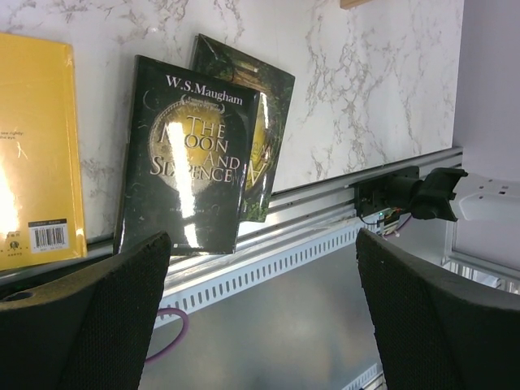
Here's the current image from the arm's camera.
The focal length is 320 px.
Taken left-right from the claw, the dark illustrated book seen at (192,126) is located 0.081 metres to the left.
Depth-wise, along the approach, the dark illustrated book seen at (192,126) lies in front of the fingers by 0.212 metres.
